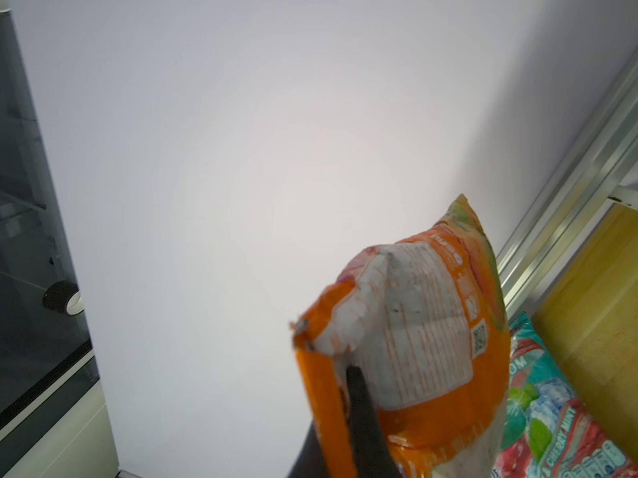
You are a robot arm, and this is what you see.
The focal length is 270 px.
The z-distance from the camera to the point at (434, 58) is 0.210 m.
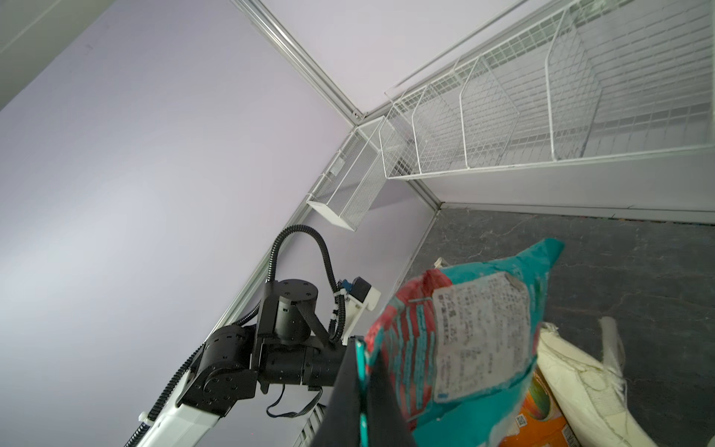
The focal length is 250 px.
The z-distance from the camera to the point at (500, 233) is 0.643 m.
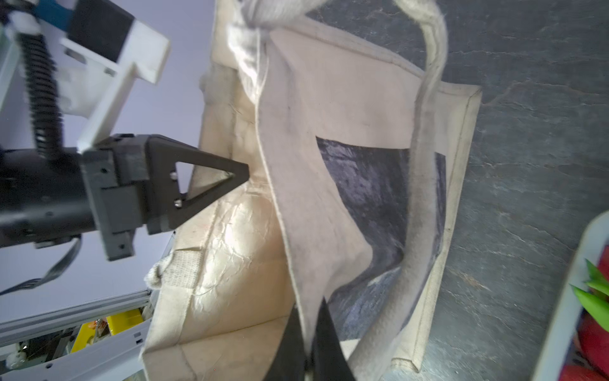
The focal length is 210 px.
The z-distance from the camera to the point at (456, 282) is 0.323 m.
